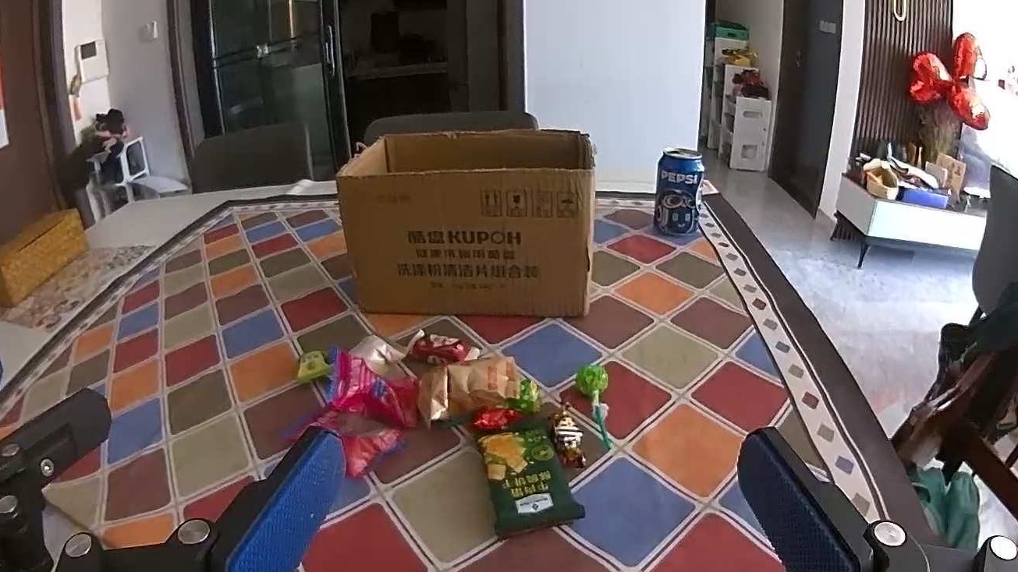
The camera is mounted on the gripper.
A gripper closing on the dark green packet @ 532,497 needs an opening of about 4.6 cm.
The picture puts the cardboard box @ 454,223 at a depth of 41.3 cm.
Looking at the dark green packet @ 532,497 and the Pepsi can @ 679,173, the one further back is the Pepsi can.
